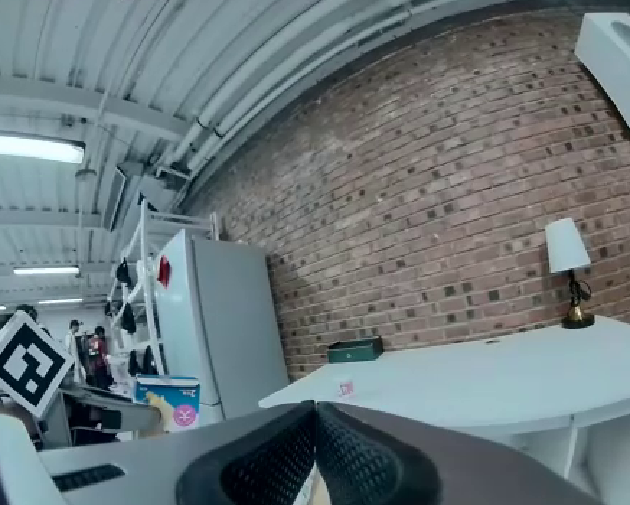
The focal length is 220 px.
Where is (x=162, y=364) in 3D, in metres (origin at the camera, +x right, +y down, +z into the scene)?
(-1.026, 0.709, 1.138)

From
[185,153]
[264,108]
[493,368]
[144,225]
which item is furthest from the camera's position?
[185,153]

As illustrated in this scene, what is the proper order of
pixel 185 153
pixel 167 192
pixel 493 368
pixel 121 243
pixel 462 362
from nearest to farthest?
pixel 493 368, pixel 462 362, pixel 185 153, pixel 167 192, pixel 121 243

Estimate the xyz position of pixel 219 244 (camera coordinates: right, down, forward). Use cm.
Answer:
(-55.9, -5.7, 122.7)

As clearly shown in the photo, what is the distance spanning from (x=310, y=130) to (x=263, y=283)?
115.2cm

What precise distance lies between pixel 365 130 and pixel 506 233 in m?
0.977

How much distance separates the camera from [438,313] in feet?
3.075

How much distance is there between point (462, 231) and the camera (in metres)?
0.934

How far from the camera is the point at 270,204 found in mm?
1659

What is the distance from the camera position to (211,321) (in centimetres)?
101.5

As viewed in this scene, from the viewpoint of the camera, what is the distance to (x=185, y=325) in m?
0.986

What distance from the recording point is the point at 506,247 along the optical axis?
0.811 meters

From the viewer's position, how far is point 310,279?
53.91 inches

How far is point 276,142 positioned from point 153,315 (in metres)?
1.611

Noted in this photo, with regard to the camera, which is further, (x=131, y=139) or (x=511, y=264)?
(x=131, y=139)

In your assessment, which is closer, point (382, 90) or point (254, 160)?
point (382, 90)

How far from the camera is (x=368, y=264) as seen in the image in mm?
1172

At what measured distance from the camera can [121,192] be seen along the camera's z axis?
80.63 inches

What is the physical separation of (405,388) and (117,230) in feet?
13.056

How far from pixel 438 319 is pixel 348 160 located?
1.045m

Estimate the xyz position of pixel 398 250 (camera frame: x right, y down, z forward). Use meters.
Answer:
(0.432, -0.018, 1.091)

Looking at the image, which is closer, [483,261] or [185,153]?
[483,261]

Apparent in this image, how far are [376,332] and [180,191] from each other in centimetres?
257.1
